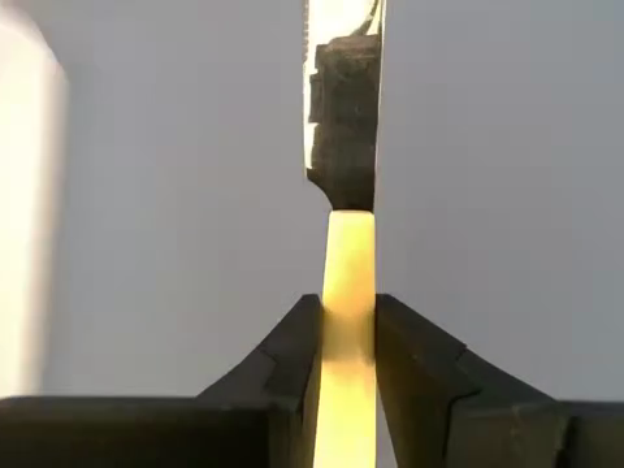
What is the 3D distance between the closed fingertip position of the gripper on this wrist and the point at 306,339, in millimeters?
34

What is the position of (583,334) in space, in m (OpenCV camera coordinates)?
(0.099, 0.037, 0.154)

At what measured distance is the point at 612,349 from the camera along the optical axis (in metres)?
0.152

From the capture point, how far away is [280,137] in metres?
0.180

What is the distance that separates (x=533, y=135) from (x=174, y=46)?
158mm

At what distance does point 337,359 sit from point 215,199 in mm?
112

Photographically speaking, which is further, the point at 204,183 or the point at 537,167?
the point at 204,183

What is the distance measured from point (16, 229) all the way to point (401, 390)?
214 millimetres

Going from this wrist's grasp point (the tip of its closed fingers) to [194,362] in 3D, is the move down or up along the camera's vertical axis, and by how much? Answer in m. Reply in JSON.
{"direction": "down", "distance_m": 0.037}

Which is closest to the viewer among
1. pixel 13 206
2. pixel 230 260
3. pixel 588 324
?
pixel 588 324

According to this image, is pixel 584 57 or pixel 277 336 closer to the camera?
pixel 277 336

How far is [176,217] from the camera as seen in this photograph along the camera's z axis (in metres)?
0.190

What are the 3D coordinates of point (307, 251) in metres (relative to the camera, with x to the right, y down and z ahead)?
(-0.002, 0.007, 0.177)

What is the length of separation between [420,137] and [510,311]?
7.5 cm

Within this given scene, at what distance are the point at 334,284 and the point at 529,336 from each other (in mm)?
101

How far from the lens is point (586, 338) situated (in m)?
0.153

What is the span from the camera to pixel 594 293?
153 mm

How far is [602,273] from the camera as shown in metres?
0.153

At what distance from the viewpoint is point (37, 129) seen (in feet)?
0.678

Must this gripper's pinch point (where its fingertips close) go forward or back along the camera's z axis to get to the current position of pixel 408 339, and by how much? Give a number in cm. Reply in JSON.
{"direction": "back", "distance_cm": 3.2}

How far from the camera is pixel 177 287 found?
0.190m

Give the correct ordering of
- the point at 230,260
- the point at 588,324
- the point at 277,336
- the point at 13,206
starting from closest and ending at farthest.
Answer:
the point at 277,336, the point at 588,324, the point at 230,260, the point at 13,206

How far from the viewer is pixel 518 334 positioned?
6.24 inches

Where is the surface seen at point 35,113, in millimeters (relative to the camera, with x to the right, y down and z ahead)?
(-138, -60, 207)

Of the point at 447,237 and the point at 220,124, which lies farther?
the point at 220,124

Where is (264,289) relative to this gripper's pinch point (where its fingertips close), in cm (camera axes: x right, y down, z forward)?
(-2.9, 0.4, 7.1)

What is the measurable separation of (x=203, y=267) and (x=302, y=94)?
86 mm
